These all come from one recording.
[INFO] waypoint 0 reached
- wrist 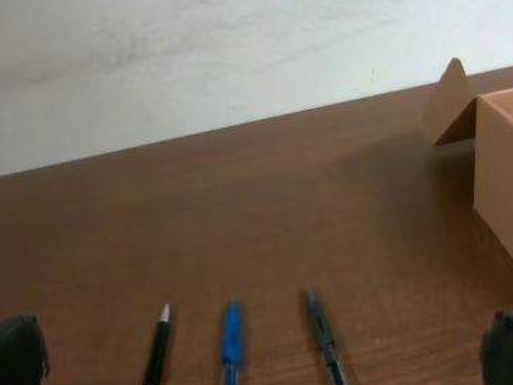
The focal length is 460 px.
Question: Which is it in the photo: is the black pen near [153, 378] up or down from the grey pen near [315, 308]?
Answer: down

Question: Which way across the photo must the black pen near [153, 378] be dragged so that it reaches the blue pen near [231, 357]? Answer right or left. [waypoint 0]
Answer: right

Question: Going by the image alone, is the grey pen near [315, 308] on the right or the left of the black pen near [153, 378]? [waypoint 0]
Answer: right

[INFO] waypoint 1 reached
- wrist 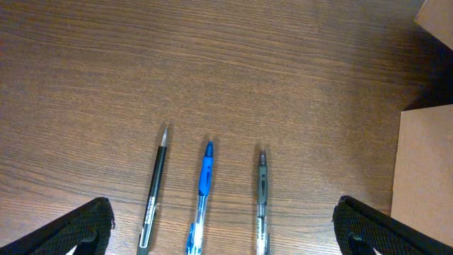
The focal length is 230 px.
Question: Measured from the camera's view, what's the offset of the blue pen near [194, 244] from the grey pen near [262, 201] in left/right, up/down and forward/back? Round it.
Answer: left: 3 in, down: 2 in and back: 0 in

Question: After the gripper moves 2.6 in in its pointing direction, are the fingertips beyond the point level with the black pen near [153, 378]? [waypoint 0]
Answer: nope

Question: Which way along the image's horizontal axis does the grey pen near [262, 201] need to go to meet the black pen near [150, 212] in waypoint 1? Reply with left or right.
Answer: left

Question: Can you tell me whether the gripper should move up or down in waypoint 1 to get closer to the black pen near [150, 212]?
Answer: down

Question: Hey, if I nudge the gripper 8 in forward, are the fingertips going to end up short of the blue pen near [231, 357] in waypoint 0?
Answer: nope

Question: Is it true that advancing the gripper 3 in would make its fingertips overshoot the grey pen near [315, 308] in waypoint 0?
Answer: nope

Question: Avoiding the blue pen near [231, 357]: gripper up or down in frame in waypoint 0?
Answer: up

